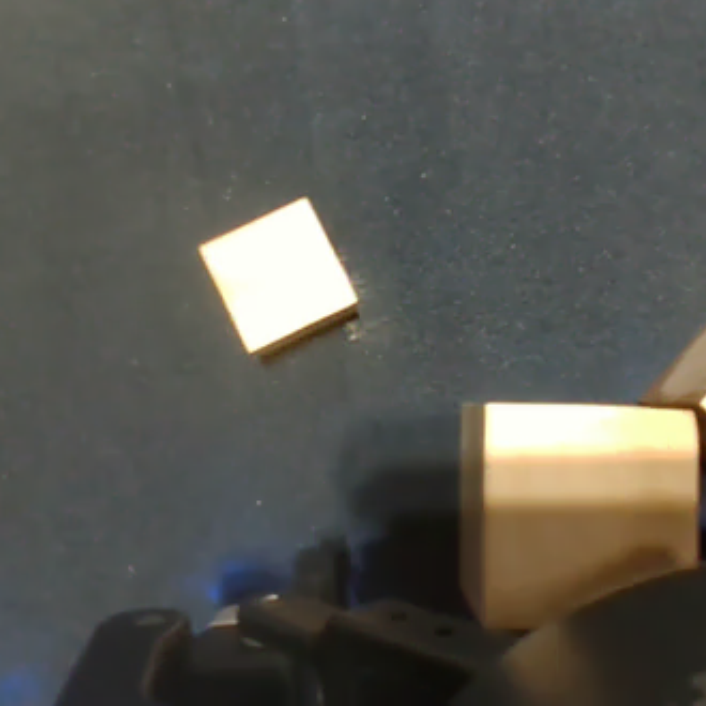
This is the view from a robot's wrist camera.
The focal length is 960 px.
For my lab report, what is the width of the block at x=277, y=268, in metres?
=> 0.03 m
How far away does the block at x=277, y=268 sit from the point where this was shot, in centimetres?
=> 24 cm
